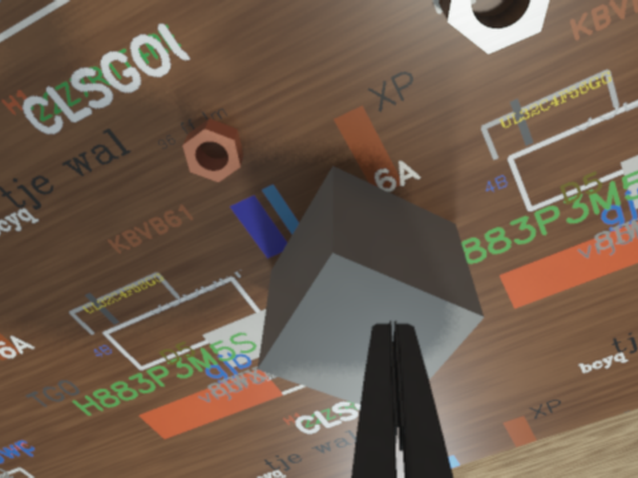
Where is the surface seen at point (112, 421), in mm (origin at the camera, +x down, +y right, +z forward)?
(82, -92, 276)

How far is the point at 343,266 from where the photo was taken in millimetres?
162

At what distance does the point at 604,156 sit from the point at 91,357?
0.693ft

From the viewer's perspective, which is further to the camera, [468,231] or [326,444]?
[326,444]

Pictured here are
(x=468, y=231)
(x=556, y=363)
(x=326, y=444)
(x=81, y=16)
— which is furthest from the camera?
(x=326, y=444)

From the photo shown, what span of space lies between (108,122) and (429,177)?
10.5 centimetres

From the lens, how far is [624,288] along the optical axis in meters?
0.228

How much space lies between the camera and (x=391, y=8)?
0.171 metres

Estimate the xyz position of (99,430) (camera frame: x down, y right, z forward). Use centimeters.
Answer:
(8.7, -9.9, 28.0)

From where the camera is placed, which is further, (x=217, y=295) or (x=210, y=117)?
(x=217, y=295)

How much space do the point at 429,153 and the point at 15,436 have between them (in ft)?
0.743

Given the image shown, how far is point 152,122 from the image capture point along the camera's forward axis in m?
0.194

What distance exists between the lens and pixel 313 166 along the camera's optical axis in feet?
0.659

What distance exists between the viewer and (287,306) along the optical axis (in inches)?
7.15

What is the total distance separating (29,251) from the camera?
223mm

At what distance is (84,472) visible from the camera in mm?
297

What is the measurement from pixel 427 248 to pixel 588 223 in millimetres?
68
